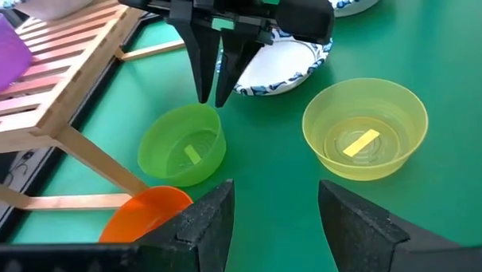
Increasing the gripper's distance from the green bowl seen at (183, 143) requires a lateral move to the right.
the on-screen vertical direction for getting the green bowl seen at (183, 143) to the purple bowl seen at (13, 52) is up
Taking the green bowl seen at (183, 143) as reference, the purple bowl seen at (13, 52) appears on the left side in the photo.
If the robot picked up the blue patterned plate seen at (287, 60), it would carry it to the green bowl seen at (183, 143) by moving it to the left in the frame.
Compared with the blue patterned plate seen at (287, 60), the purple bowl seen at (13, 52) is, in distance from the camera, closer.
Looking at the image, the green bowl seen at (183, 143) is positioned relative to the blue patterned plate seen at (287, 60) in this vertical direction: down.
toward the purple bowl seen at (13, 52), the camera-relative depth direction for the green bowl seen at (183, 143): closer
